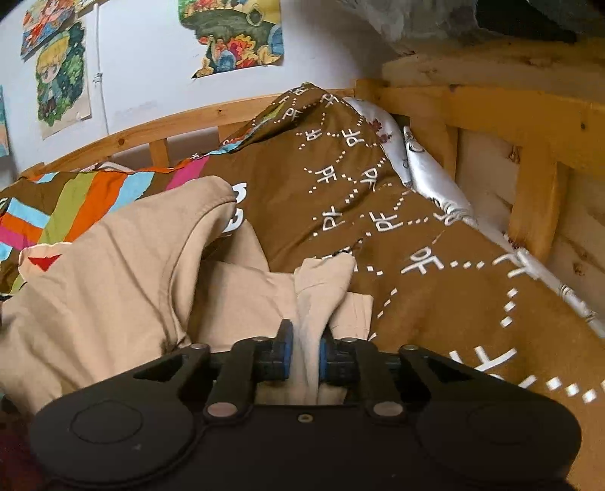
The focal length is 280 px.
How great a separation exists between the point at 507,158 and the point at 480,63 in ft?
0.41

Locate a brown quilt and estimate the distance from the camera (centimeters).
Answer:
[434, 302], 13.9 centimeters

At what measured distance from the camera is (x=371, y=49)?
54.6 centimetres

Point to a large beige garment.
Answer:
(114, 286)

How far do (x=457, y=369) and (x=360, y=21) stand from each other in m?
0.77

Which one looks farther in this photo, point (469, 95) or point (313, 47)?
point (313, 47)

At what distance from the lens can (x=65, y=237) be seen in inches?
17.47

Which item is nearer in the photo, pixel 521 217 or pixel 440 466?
pixel 440 466

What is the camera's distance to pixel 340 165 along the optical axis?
1.190ft

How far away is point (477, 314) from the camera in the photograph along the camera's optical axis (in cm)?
11.5

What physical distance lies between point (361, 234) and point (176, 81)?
0.67 m

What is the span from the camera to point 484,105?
21.4cm

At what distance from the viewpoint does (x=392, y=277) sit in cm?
18.0

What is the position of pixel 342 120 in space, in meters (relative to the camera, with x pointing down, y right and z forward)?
(-0.216, 0.055, 0.393)

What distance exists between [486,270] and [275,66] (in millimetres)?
675

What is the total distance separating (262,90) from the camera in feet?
1.98

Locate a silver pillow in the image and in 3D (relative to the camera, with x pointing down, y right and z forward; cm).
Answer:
(427,178), at (-9.8, 14.4, 30.3)

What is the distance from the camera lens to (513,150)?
21.6cm

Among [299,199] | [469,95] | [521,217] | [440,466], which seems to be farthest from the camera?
[299,199]

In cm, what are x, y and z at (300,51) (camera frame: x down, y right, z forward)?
(-51.5, -1.4, 55.4)
